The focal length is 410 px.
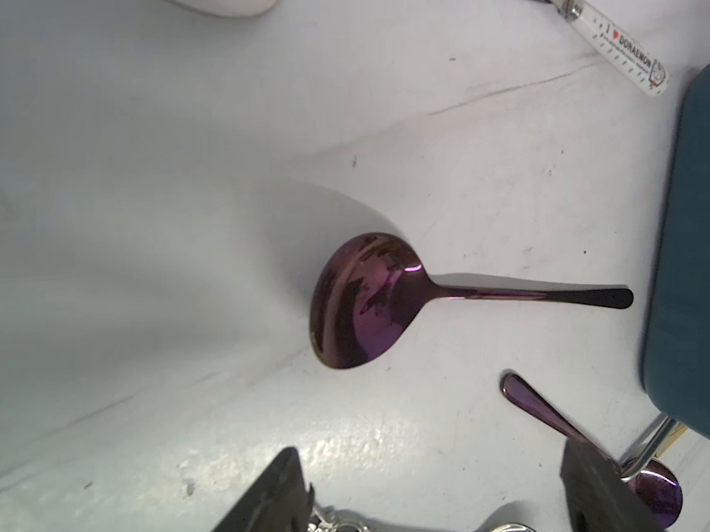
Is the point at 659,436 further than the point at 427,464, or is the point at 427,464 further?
the point at 659,436

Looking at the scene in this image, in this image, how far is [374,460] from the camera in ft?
0.527

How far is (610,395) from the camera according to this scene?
0.793ft

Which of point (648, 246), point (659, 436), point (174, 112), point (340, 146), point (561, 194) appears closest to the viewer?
point (174, 112)

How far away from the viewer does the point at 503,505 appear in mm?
207

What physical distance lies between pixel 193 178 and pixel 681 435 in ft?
1.303

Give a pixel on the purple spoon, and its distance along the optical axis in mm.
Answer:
(430, 293), 155 mm

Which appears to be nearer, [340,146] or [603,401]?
[340,146]

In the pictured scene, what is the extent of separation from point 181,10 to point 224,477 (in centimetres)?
12.0

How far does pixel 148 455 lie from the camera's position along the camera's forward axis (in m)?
0.123

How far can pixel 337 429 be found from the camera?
15.0 centimetres

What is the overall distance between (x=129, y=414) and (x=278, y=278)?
47mm

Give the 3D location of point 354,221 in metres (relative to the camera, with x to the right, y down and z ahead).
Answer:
(0.001, -0.014, 0.135)

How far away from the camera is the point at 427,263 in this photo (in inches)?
6.02

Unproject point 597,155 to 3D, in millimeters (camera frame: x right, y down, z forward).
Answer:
(125, -53, 190)

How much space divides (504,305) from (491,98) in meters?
0.085

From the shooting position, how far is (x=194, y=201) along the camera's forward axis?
4.47 inches

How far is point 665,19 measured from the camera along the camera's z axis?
0.197 metres
